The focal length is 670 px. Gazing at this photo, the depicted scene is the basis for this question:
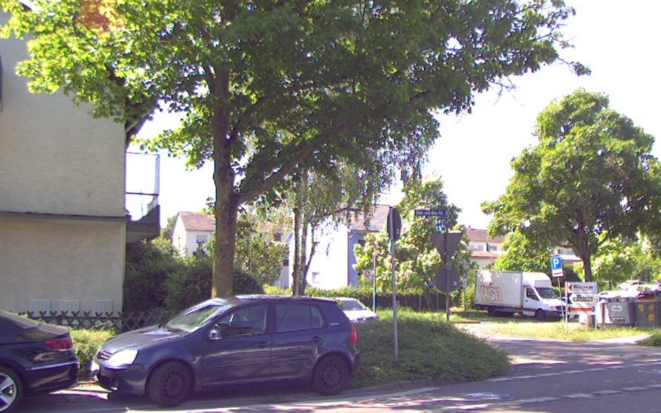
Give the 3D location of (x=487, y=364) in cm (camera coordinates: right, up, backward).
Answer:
(310, -301, -1313)

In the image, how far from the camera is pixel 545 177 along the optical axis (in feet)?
95.8

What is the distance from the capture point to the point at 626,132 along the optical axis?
28.4 metres

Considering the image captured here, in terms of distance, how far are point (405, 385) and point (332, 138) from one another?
4.49 meters

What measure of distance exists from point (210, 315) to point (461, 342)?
19.4 ft

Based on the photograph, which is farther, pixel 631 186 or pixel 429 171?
pixel 429 171

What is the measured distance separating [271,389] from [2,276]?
10.3m

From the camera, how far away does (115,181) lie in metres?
18.4

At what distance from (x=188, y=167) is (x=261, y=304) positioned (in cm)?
698

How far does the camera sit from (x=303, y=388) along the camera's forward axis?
10.3 m

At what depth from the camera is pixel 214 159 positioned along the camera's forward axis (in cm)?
1318

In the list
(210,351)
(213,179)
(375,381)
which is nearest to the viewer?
(210,351)

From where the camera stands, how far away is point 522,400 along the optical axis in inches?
349

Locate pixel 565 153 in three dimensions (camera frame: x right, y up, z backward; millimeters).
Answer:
(8880, 1862, -25955)

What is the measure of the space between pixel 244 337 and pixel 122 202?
11104 millimetres

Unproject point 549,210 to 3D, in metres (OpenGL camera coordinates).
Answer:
(8.69, -0.19, -26.97)

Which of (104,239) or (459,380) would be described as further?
(104,239)

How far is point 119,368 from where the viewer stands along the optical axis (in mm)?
8929

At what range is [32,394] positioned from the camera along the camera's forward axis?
9055 mm

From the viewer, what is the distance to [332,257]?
61195 mm

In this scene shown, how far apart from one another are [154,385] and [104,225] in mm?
10179

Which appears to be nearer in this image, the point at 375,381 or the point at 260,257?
the point at 375,381

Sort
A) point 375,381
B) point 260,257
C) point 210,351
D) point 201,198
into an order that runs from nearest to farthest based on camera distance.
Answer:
1. point 210,351
2. point 375,381
3. point 201,198
4. point 260,257
